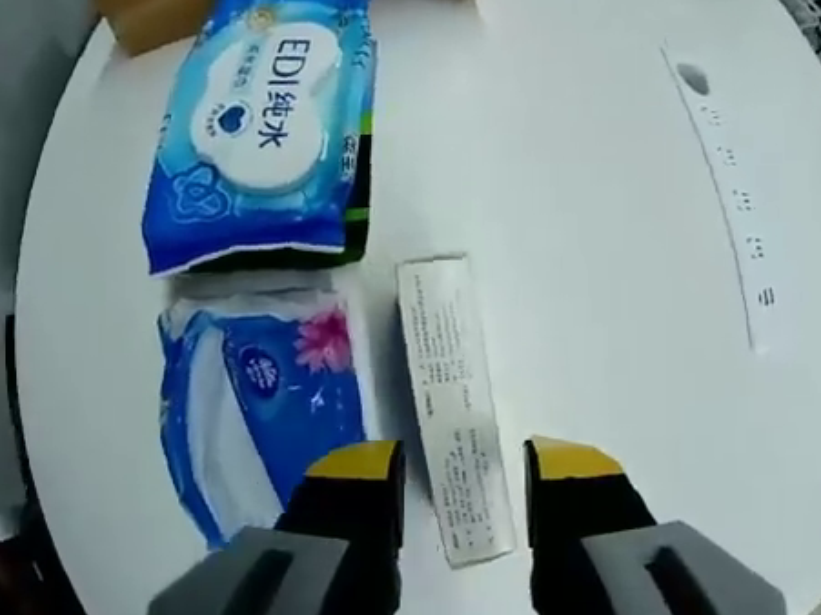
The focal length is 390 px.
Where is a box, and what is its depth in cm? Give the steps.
Location: (435, 290)
Opposite edges: (418, 417), (492, 404)
Size in the image = sqrt((492 - 418)**2 + (417 - 404)**2) = 75 px
True size ~ 2.6 cm
Distance from the camera = focal length * true size / size in the image = 390 * 2.6 / 75 = 13.5 cm
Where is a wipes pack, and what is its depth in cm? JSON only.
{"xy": [263, 397], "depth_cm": 12.2}
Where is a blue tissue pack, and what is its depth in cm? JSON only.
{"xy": [270, 106], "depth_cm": 16.0}
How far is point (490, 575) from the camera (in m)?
0.17
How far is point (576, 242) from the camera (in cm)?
22.0
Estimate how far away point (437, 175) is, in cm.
21.3
